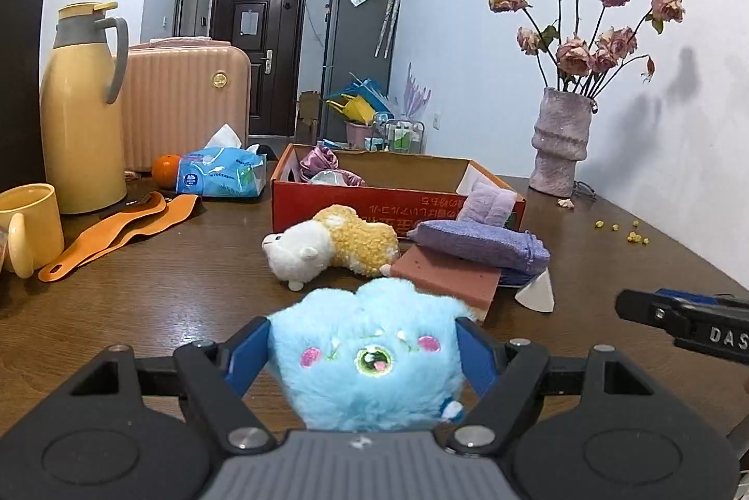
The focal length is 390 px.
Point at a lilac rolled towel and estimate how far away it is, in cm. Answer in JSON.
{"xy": [487, 205], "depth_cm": 42.2}
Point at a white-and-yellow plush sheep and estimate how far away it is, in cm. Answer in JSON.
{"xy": [331, 246], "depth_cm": 38.7}
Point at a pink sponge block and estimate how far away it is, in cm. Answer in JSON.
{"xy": [447, 280], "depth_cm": 35.3}
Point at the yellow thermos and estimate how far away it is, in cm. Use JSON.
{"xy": [83, 111], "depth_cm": 41.8}
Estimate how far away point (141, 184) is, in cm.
59.8
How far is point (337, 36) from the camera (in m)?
2.934
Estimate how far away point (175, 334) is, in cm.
28.5
